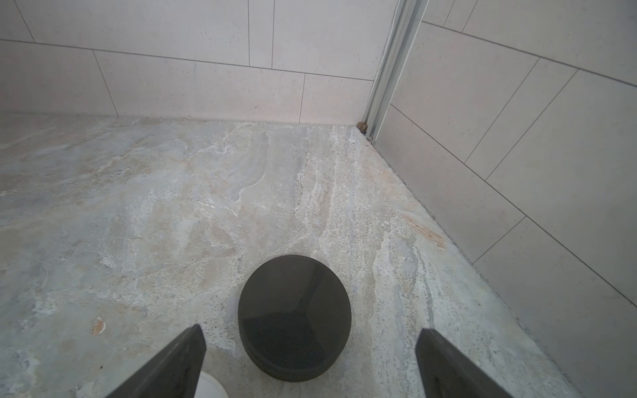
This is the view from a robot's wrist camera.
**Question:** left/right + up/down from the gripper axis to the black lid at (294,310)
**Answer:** left: 1.2 cm / down: 5.0 cm

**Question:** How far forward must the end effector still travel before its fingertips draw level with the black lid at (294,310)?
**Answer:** 5.7 cm

